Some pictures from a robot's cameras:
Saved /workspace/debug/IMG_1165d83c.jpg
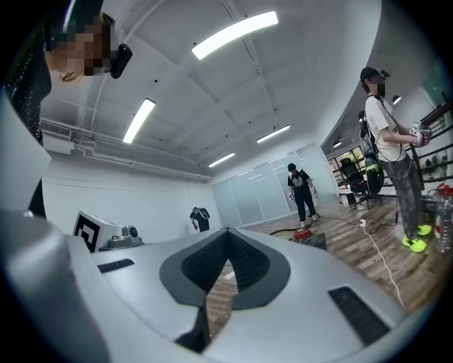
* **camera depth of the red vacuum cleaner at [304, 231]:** 1.21 meters
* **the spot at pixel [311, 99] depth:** 2.65 meters
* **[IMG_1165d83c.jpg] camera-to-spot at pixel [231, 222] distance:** 5.23 meters
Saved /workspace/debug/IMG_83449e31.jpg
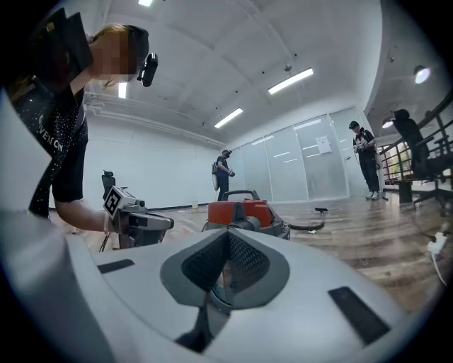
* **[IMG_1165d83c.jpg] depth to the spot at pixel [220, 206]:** 5.62 meters
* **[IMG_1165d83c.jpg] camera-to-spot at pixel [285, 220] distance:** 3.52 meters
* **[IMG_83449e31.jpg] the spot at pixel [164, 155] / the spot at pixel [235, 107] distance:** 3.37 meters
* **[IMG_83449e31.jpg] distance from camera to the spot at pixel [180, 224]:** 1.65 meters
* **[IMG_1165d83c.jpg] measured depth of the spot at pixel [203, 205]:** 5.11 meters
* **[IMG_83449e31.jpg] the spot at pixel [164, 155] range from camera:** 3.70 meters
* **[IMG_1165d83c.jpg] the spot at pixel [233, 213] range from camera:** 5.24 meters
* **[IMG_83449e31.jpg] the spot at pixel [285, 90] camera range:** 2.92 meters
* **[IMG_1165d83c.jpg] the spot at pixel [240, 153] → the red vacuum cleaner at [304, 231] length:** 4.65 meters
